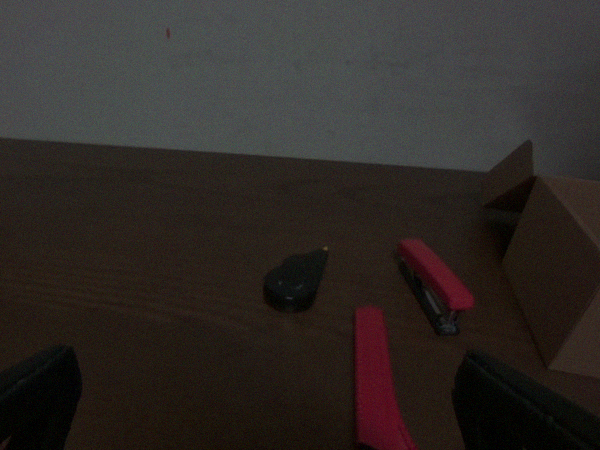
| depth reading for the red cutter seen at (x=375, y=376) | 274 millimetres |
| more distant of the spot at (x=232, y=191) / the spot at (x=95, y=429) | The spot at (x=232, y=191) |
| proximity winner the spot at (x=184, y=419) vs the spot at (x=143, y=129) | The spot at (x=184, y=419) |
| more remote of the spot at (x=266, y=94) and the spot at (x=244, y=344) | The spot at (x=266, y=94) |
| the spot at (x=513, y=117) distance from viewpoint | 571 millimetres |
